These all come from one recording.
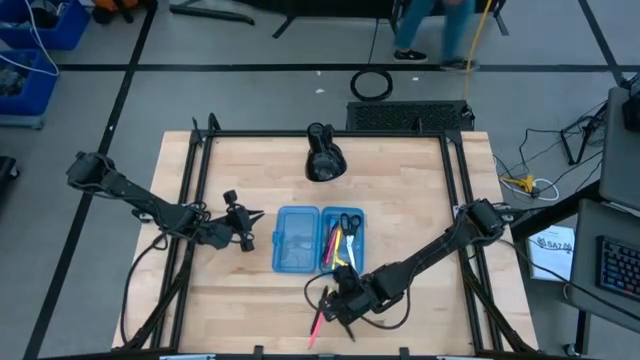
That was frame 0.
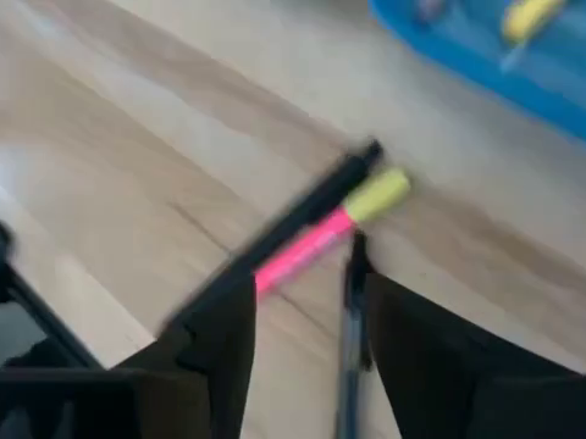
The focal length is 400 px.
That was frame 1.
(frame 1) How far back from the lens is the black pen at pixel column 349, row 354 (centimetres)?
16.2 centimetres
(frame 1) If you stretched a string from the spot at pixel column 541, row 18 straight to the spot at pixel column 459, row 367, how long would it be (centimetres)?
11.5 centimetres
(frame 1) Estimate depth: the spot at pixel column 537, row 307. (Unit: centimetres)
13.4 centimetres
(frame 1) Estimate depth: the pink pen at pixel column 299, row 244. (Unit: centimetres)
16.4 centimetres
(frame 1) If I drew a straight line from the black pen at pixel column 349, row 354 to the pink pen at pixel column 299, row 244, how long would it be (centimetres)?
4.9 centimetres
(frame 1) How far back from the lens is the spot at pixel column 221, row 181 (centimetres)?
18.1 centimetres
